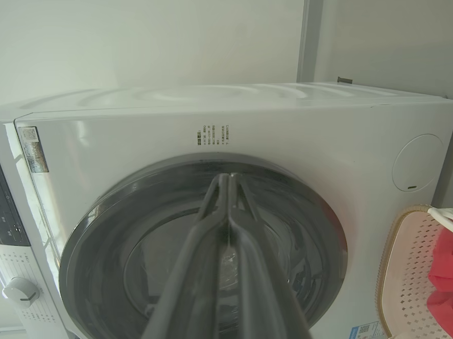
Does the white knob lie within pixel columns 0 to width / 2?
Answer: Yes.
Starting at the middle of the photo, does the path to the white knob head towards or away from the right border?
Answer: Away from.
